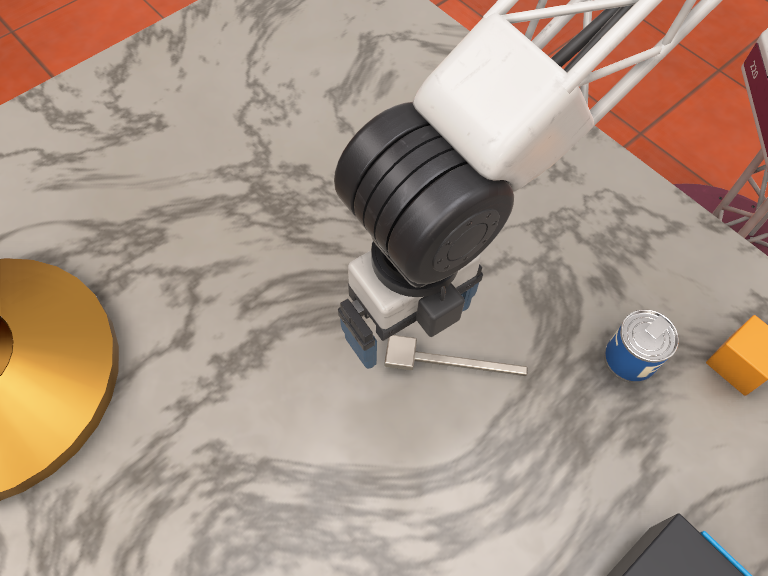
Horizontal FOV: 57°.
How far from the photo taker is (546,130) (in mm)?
423

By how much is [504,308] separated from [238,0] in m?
0.59

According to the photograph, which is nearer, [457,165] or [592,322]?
[457,165]

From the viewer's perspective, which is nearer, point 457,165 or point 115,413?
point 457,165

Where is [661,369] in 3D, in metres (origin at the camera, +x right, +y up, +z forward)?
(0.289, -0.085, 0.732)

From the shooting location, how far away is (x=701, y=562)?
0.57 metres

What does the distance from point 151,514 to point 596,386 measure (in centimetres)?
45.3

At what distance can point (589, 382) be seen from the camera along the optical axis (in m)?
0.72

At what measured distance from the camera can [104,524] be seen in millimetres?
648

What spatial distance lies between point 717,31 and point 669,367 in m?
1.87

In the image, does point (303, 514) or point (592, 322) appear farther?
point (592, 322)

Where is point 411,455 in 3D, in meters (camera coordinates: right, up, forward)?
(0.027, -0.163, 0.684)

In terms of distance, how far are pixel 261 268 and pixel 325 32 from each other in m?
0.38

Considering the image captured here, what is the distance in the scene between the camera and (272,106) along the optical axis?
0.90 meters

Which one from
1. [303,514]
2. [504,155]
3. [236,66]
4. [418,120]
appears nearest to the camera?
[504,155]

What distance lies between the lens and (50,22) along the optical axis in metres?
2.17

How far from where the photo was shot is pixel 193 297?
2.502 ft

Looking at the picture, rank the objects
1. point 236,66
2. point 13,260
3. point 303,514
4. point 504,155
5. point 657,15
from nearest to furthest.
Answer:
point 504,155, point 303,514, point 13,260, point 236,66, point 657,15

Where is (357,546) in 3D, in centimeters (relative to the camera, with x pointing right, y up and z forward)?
(-2.4, -23.7, 64.3)

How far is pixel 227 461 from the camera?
2.225 feet

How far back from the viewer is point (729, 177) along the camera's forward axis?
75.78 inches

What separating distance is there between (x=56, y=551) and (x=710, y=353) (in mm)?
672

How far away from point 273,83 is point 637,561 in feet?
2.27
